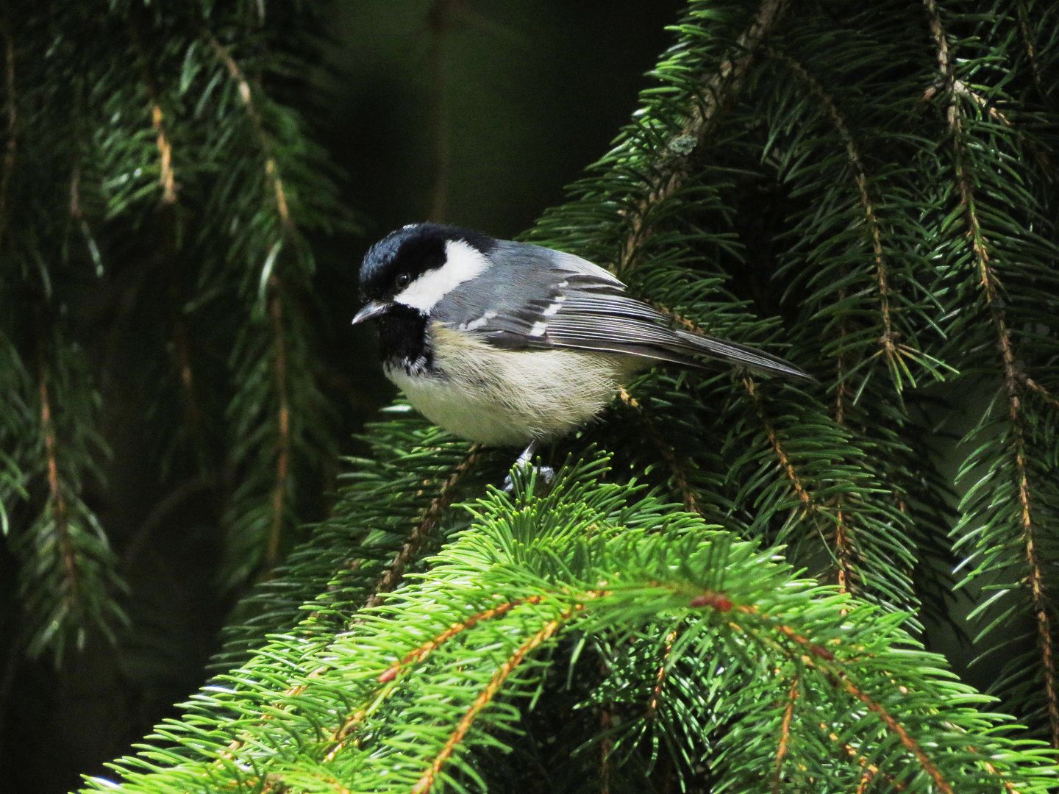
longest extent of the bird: 11.6 cm.
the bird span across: 5.2 cm.
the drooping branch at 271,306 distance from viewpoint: 38.4 cm.
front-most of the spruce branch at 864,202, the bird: The spruce branch.
